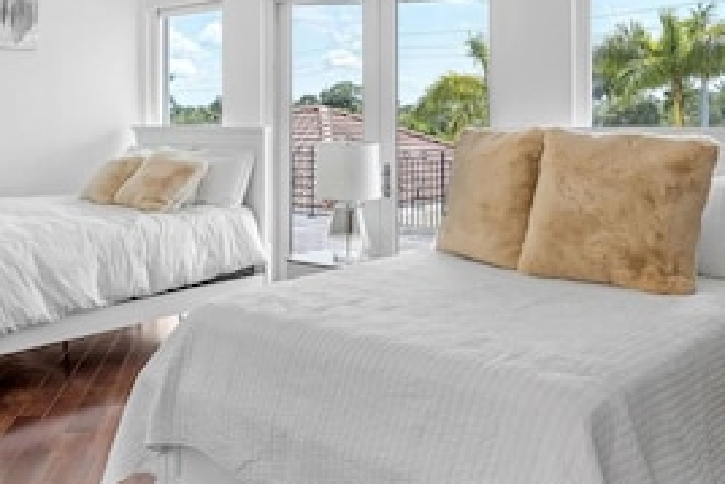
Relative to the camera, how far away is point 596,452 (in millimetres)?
1551

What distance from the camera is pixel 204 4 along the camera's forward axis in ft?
16.9

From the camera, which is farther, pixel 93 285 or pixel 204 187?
pixel 204 187

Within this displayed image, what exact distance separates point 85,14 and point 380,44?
2.21 meters

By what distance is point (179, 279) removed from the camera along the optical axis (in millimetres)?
4145

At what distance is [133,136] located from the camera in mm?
5589

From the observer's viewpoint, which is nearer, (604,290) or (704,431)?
(704,431)

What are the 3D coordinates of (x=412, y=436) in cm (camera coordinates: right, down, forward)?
(10, 40, 178)

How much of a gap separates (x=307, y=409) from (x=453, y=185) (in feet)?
4.50

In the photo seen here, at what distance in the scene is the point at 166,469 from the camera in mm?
2357

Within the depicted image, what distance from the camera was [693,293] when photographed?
2413 mm

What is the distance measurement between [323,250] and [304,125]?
74 centimetres

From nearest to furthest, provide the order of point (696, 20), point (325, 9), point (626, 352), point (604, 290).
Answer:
point (626, 352) < point (604, 290) < point (696, 20) < point (325, 9)

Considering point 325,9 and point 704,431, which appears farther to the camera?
point 325,9

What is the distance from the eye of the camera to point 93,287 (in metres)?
3.72

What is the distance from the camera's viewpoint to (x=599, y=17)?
3433mm

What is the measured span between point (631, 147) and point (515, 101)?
1110mm

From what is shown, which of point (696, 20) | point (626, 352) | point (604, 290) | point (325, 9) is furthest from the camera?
point (325, 9)

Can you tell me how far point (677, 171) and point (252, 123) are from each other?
2945 mm

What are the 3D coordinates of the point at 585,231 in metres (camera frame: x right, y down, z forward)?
(0.69, -0.04, 2.53)

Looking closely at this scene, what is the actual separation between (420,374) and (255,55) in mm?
3382

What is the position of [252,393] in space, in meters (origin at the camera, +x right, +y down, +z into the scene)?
(-0.27, 0.36, 2.09)

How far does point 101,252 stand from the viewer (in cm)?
378
